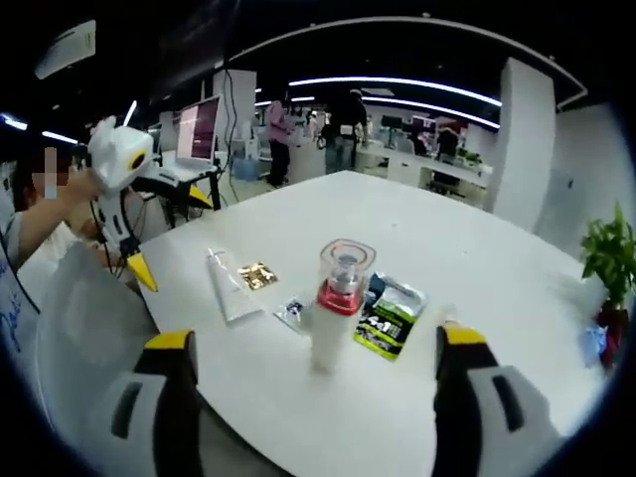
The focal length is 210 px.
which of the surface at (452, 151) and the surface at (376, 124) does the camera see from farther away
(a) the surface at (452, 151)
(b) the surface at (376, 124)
(b) the surface at (376, 124)
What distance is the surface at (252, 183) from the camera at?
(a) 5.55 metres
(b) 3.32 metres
(b) 3.32 metres
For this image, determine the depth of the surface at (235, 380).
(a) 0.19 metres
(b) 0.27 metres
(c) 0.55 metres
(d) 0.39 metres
(a) 0.19 metres
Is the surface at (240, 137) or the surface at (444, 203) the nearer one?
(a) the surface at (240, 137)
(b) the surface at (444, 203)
(b) the surface at (444, 203)
